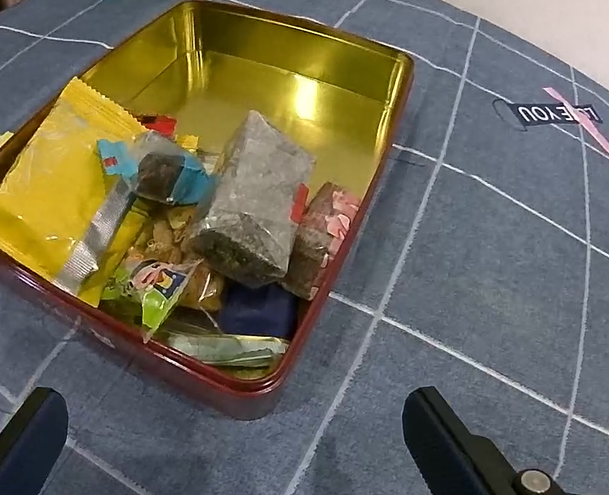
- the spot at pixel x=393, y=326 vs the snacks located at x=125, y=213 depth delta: 29 millimeters
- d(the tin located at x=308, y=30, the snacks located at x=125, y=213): 186 millimeters
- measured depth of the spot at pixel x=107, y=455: 152 millimeters
